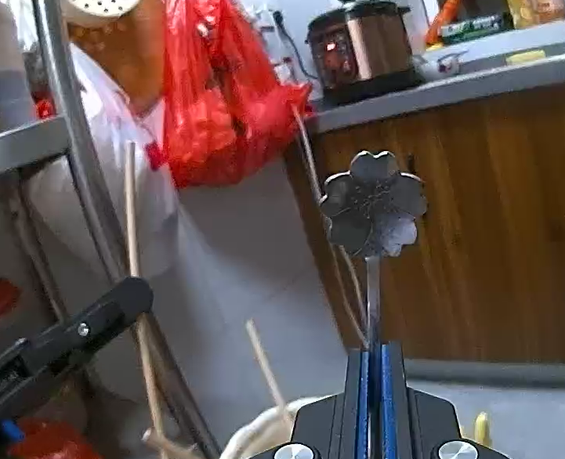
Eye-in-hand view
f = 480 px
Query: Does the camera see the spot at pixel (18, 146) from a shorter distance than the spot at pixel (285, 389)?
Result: yes
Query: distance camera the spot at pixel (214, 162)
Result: roughly 101 cm
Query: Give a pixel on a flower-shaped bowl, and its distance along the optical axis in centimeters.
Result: (374, 203), 11 cm
